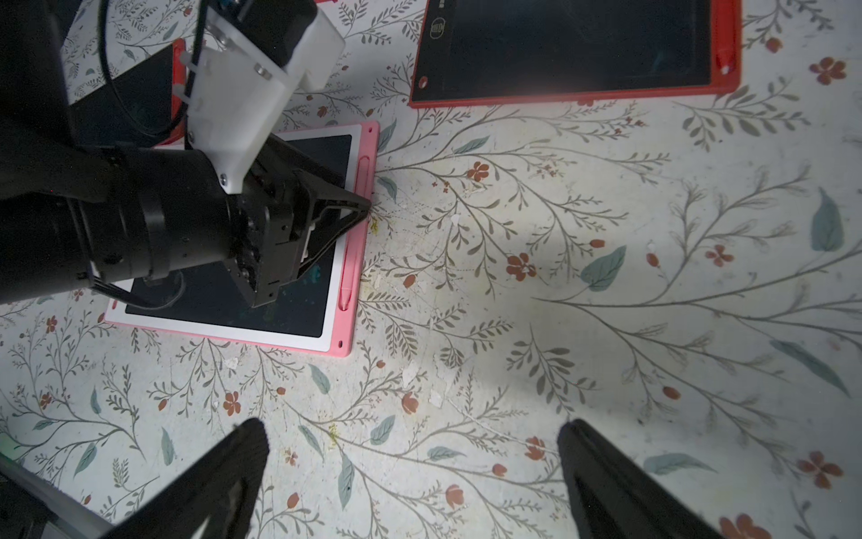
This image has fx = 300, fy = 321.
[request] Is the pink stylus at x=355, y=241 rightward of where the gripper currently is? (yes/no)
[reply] no
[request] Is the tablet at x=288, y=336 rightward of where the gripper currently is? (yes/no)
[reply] no
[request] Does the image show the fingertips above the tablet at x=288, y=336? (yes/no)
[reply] no
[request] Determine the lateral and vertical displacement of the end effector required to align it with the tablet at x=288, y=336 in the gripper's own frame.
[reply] 4.1 inches left, then 2.6 inches down
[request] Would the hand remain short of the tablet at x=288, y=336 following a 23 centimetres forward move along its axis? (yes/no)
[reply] no
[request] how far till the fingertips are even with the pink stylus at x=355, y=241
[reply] 6.4 inches
